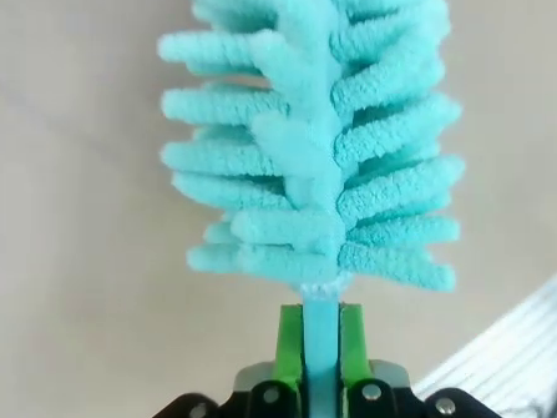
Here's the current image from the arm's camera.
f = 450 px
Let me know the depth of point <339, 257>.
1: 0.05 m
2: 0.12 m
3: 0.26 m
2
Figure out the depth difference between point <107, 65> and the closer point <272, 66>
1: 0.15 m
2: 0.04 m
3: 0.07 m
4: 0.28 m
1
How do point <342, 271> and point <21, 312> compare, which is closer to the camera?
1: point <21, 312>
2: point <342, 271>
2
